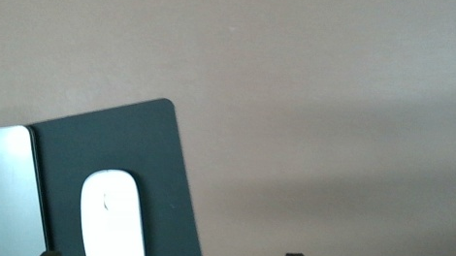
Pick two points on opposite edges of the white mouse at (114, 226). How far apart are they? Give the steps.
Physical span ≈ 6.1 cm
Opposite edges: (81, 230), (142, 224)
Apparent span = √((142 - 81)² + (230 - 224)²) = 61 px
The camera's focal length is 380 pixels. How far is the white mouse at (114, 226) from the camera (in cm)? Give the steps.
Depth = focal length · physical span / apparent span = 380 · 6.1 / 61 = 38.0 cm
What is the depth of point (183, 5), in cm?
36.2
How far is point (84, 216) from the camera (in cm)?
36.7
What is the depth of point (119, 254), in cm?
36.9
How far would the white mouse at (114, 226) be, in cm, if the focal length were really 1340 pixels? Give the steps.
Depth = focal length · physical span / apparent span = 1340 · 6.1 / 61 = 134.0 cm
